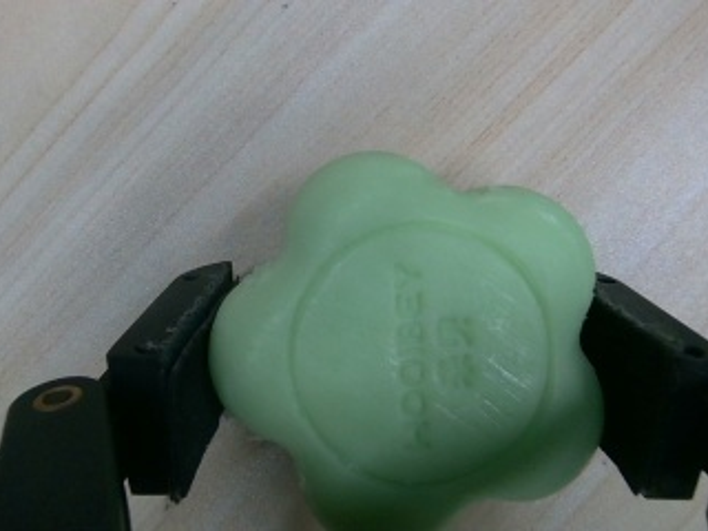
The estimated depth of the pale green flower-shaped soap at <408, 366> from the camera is 0.065 m.
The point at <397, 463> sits 0.067 m from the camera.
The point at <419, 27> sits 0.108 m from the camera.
